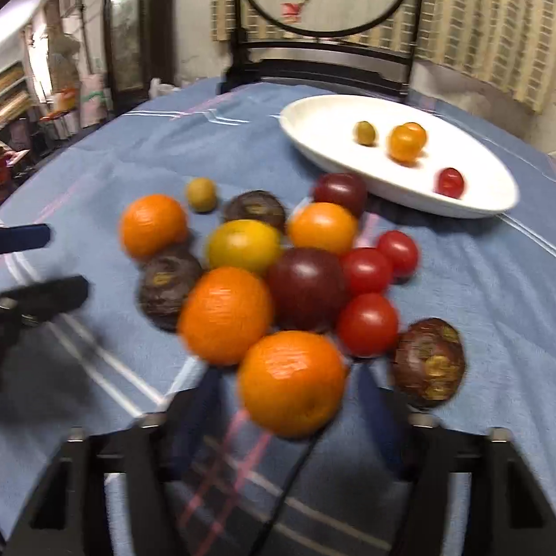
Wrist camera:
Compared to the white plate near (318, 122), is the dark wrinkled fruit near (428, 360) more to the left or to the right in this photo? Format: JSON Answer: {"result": "right"}
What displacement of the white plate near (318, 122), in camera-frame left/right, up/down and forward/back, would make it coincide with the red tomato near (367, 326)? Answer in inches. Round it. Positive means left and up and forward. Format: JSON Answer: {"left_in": 0, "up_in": -8, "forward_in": -6}
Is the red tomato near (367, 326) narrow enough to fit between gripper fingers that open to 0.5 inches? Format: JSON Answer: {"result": false}
